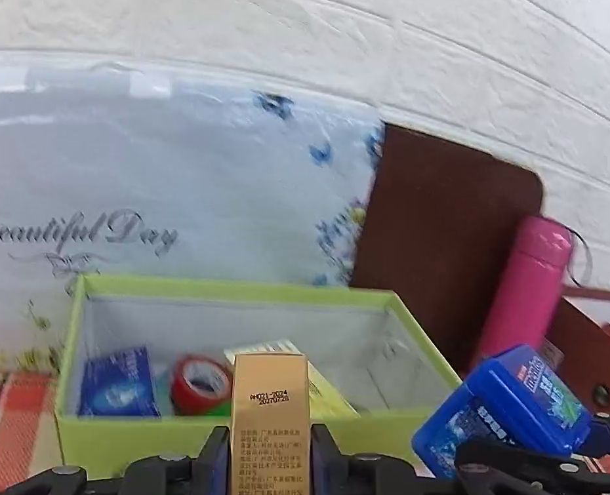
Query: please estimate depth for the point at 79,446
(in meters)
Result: 0.233
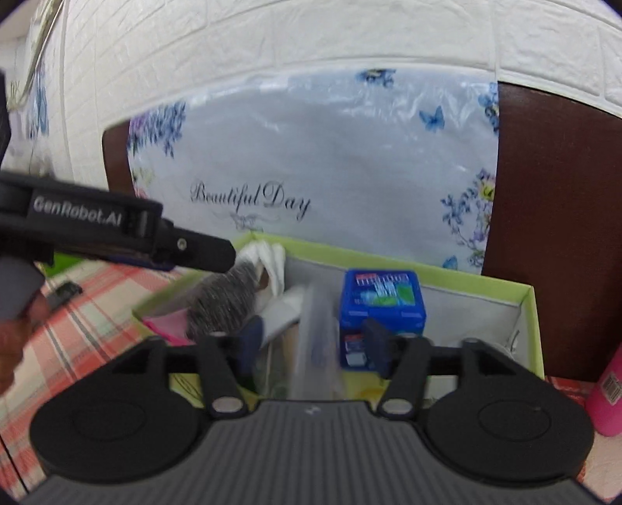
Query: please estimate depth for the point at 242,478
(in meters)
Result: 0.036
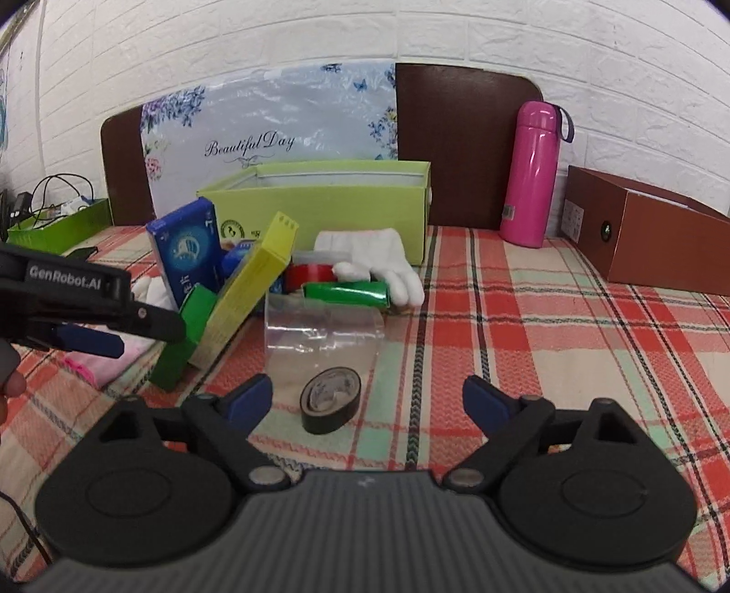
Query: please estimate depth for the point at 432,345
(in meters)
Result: 0.263
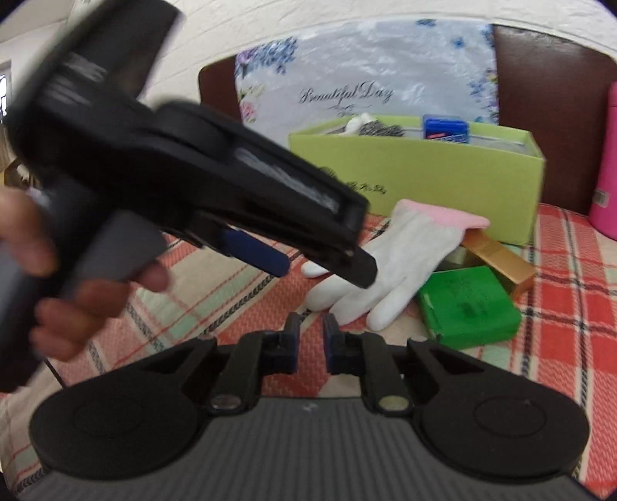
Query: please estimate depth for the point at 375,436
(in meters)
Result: 0.046
